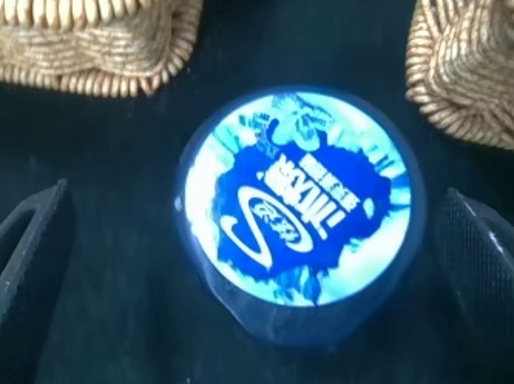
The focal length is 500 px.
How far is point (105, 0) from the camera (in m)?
0.103
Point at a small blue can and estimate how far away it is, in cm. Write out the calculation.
Location: (301, 202)
Opposite edges: (221, 111), (383, 303)
Size in pixels = sqrt((383 - 221)**2 + (303 - 111)**2) = 251 px
Actual size ~ 4.5 cm
Distance from the camera = focal length * actual size / size in pixels = 500 * 4.5 / 251 = 9.0 cm
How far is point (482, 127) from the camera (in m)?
0.161
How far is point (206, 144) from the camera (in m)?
0.090
